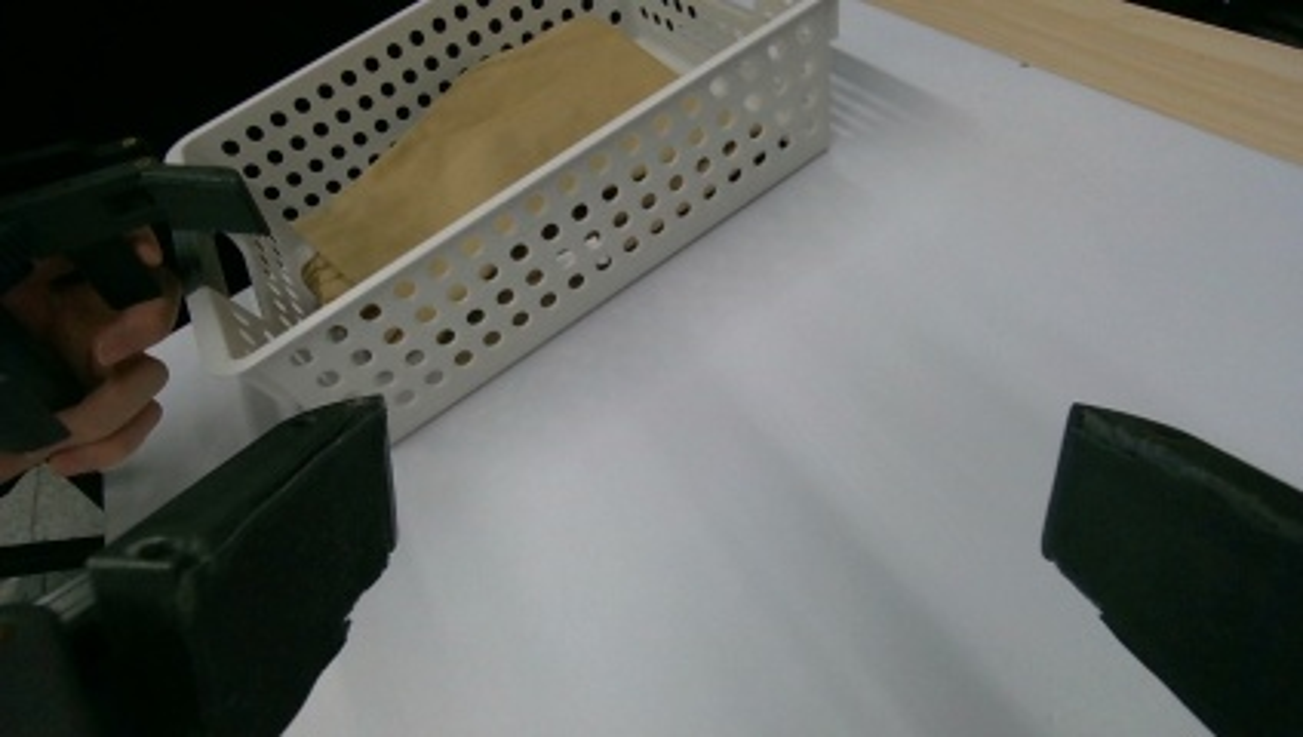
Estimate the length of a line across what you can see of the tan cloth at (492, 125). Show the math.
True size ≈ 21.4 cm
Endpoints: (310, 243), (628, 38)
Size in pixels = sqrt((628 - 310)^2 + (243 - 38)^2) = 378 px
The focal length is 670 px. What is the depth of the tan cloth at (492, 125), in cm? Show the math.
Distance from the camera = focal length * true size / size in pixels = 670 * 21.4 / 378 = 37.9 cm
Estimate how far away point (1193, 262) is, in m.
0.245
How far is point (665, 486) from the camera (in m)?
0.257
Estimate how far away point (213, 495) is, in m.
0.061
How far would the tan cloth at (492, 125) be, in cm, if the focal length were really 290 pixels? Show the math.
Distance from the camera = focal length * true size / size in pixels = 290 * 21.4 / 378 = 16.4 cm
